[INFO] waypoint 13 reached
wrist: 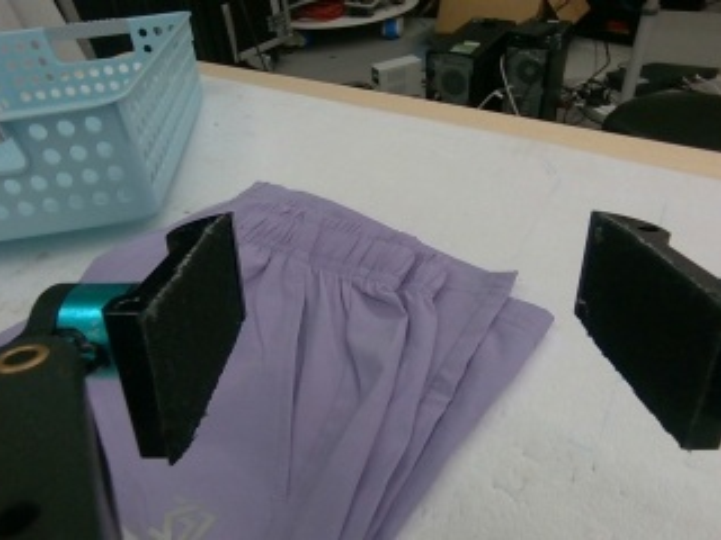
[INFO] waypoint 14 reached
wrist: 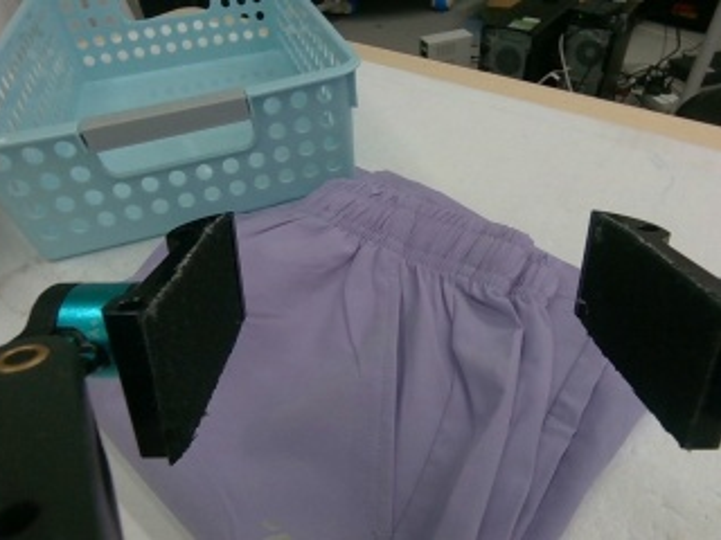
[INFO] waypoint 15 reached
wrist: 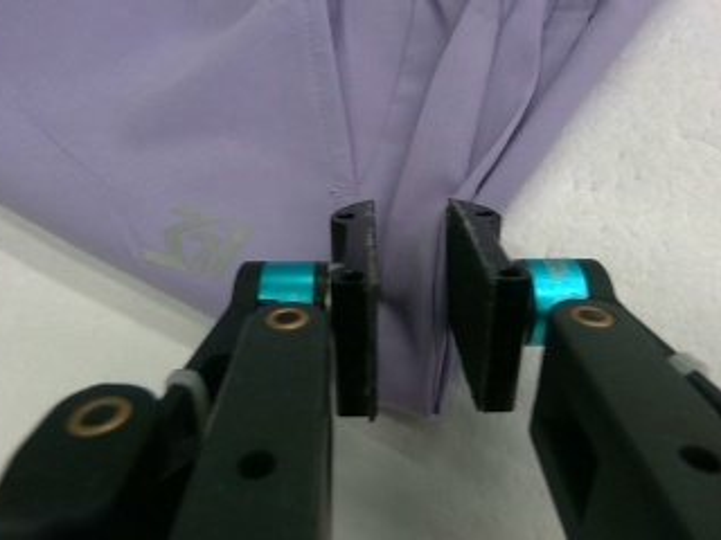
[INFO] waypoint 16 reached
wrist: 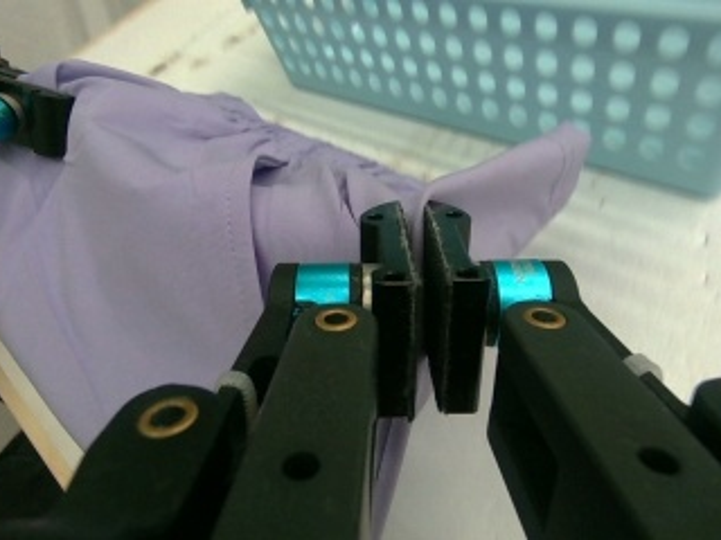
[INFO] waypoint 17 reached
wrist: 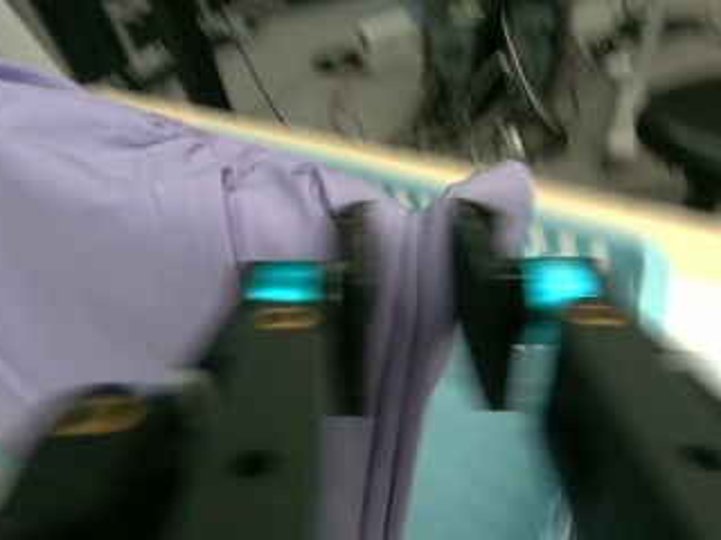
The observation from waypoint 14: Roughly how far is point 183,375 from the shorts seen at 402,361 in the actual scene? The distance is about 0.131 meters.
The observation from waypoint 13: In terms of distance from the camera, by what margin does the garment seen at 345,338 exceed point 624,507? 0.051 meters more distance.
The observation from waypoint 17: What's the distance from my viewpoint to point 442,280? Depth: 0.099 meters.
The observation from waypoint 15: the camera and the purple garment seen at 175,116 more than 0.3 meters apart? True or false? false
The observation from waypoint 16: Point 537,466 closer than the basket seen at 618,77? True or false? true
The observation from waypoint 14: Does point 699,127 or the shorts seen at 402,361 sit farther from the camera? Point 699,127 is further.
